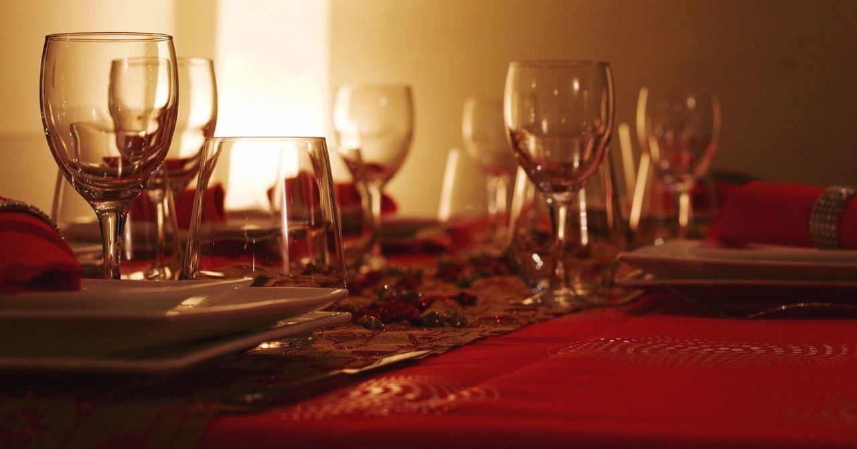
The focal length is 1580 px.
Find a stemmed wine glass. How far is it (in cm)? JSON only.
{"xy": [559, 144], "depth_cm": 102.0}
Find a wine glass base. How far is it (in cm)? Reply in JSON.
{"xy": [559, 301], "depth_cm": 103.6}
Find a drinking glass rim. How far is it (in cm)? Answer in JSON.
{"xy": [110, 37], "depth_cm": 83.9}
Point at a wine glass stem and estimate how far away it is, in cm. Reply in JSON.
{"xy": [560, 247], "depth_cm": 106.8}
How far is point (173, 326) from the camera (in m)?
0.72
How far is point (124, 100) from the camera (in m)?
0.84
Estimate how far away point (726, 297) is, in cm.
98.9
